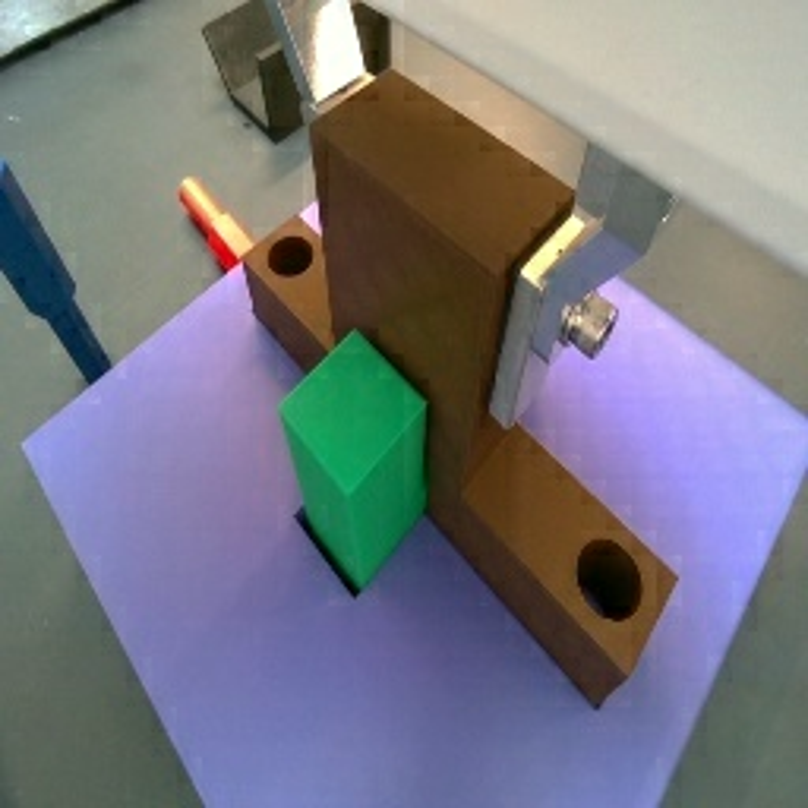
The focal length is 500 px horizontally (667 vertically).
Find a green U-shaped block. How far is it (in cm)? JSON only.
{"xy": [355, 427], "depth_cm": 13.7}
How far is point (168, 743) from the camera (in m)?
0.200
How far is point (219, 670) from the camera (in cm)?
16.1
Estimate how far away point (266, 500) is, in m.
0.187
